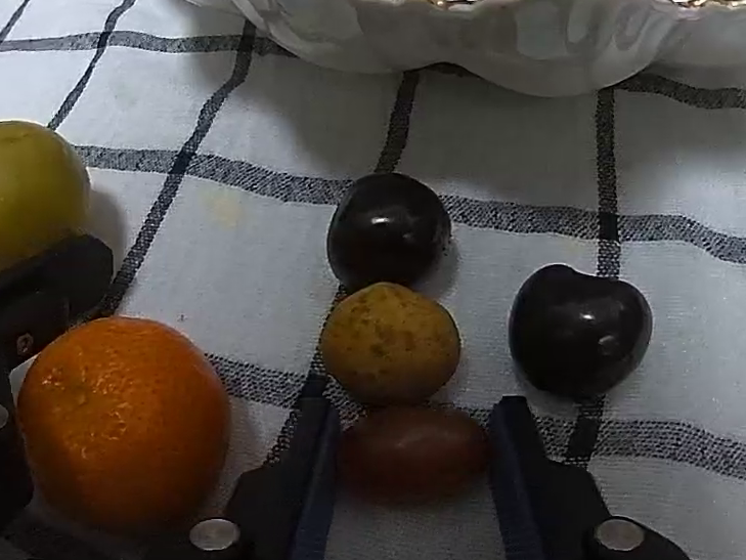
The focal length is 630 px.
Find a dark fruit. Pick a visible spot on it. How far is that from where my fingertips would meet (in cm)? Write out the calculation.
Where the fingertips would meet: at (419, 422), depth ≈ 12.9 cm
Dark fruit: at (577, 334), depth ≈ 11.7 cm
Forward = object depth − fingertip depth = 11.7 − 12.9 = -1.2 cm
Right of the fingertips ≈ 3.0 cm
Down from the fingertips ≈ -2.0 cm
Straight-line distance = √(forward² + right² + down²) = √((-1.2)² + 3.0² + (-2.0)²) = 3.8 cm
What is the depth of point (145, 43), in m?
0.203
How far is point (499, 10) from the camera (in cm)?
10.7
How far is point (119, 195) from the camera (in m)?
0.169
